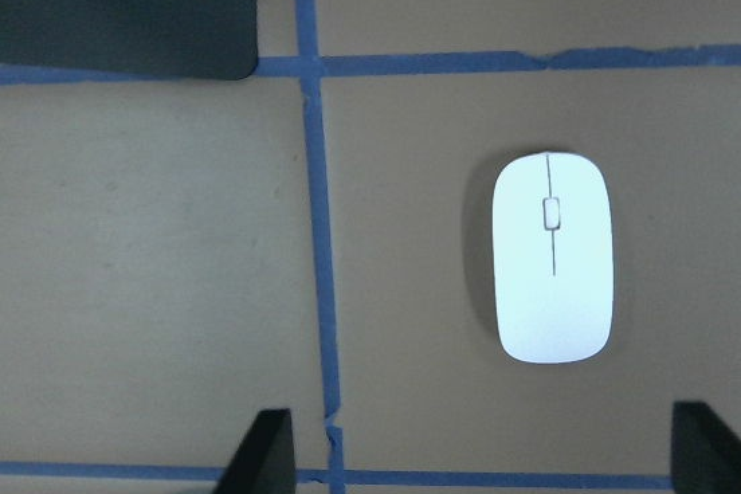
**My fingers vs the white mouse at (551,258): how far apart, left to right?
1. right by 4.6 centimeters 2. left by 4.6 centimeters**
1. right by 4.6 centimeters

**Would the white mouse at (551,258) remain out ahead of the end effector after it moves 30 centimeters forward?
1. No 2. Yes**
1. No

